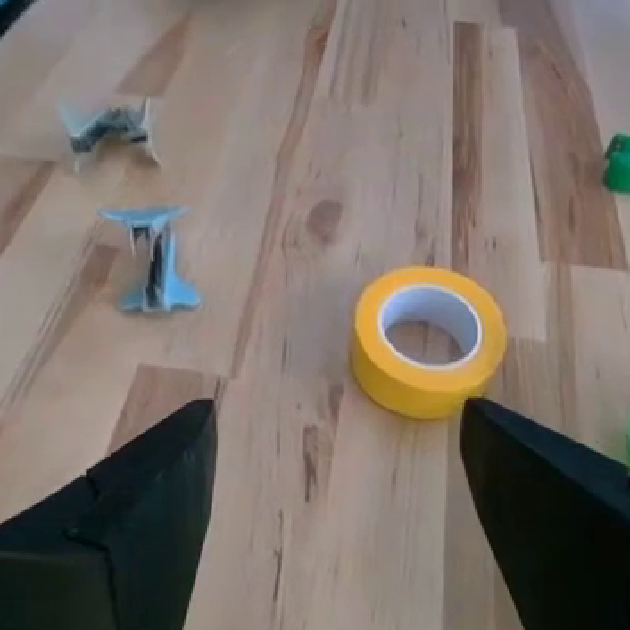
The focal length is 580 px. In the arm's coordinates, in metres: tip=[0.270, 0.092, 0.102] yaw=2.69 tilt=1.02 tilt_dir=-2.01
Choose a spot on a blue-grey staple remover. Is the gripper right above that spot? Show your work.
Blue-grey staple remover: pixel (159, 288)
Going straight down, the gripper lands at: (333, 582)
Offset right in the picture ≈ -0.075 m
Offset up in the picture ≈ 0.123 m
Picture right, in the arm's axes = (cos(yaw), sin(yaw)) = (cos(2.69), sin(2.69)) = (-0.900, 0.436)
Picture up, in the arm's axes = (-sin(yaw), cos(yaw)) = (-0.436, -0.900)
Move = offset right × picture right + offset up × picture up = -0.075 × (-0.900, 0.436) + 0.123 × (-0.436, -0.900) = (0.014, -0.143) m
New position = tip + move = (0.270, 0.092) + (0.014, -0.143) = (0.284, -0.051) m
Distance to move = √(0.014² + (-0.143)²) = 0.144 m
Lined up (within 0.02 m)? 0.144 ≥ 0.02, so no
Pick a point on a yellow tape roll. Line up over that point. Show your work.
Yellow tape roll: pixel (429, 339)
Going straight down, the gripper lands at: (333, 582)
Offset right in the picture ≈ 0.047 m
Offset up in the picture ≈ 0.102 m
Picture right, in the arm's axes = (cos(yaw), sin(yaw)) = (cos(2.69), sin(2.69)) = (-0.900, 0.436)
Picture up, in the arm's axes = (-sin(yaw), cos(yaw)) = (-0.436, -0.900)
Move = offset right × picture right + offset up × picture up = 0.047 × (-0.900, 0.436) + 0.102 × (-0.436, -0.900) = (-0.087, -0.071) m
New position = tip + move = (0.270, 0.092) + (-0.087, -0.071) = (0.183, 0.021) m
Distance to move = √((-0.087)² + (-0.071)²) = 0.112 m
Lined up before the move (within 0.02 m)? 0.112 ≥ 0.02, so no
